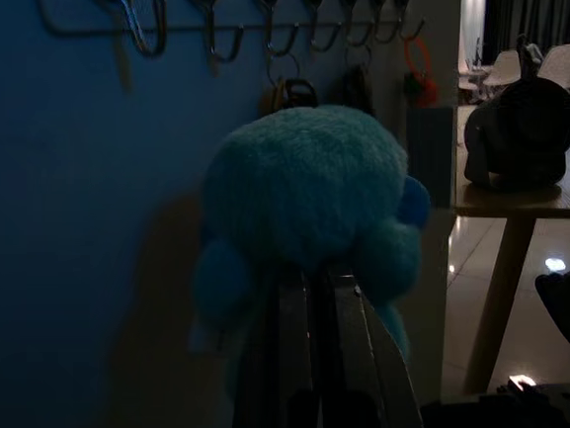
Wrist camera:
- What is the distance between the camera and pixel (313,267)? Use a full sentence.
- The z-distance from the camera to pixel (313,267) is 10.5 centimetres.
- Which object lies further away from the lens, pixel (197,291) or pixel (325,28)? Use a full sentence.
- When pixel (197,291) and pixel (325,28) are compared by camera distance, the farther is pixel (325,28).
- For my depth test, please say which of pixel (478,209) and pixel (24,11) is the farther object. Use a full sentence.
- Comparing pixel (478,209) with pixel (24,11), the object at greater depth is pixel (478,209).
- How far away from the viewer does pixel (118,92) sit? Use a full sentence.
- The distance between the camera and pixel (118,92) comes out to 15.6 centimetres.
